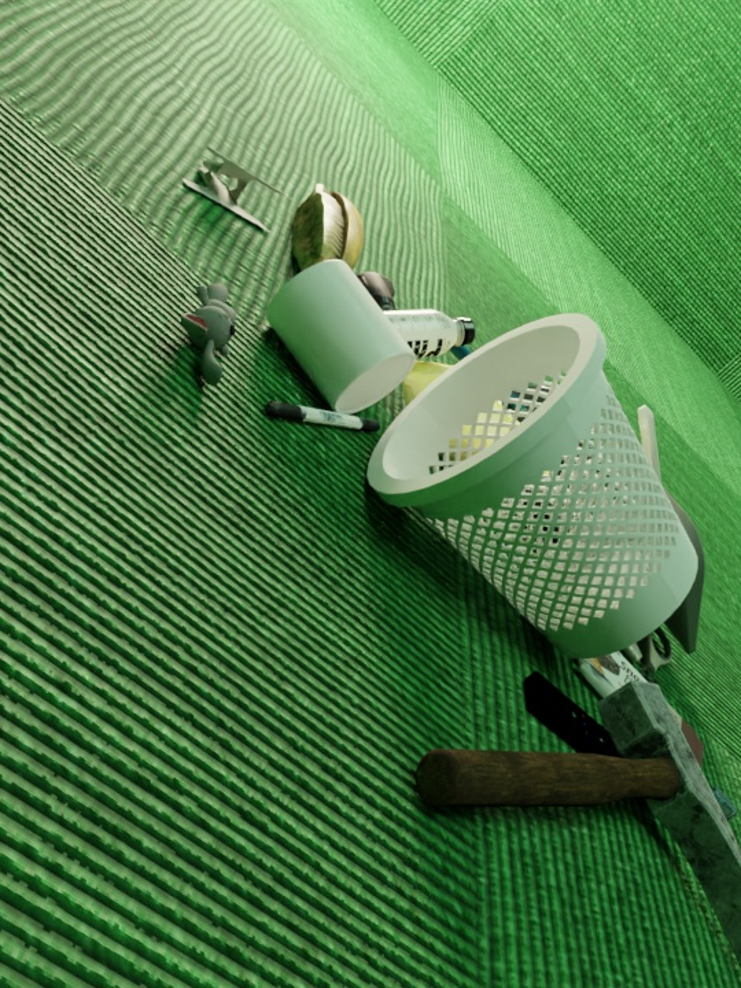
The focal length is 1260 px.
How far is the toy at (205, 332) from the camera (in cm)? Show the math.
Opposite edges: (196, 289), (221, 375)
Physical size ≈ 5.8 cm
Size in pixels = √((221 - 196)² + (375 - 289)²) = 90 px
Depth = focal length × physical size / size in pixels = 1260 × 5.8 / 90 = 81.2 cm
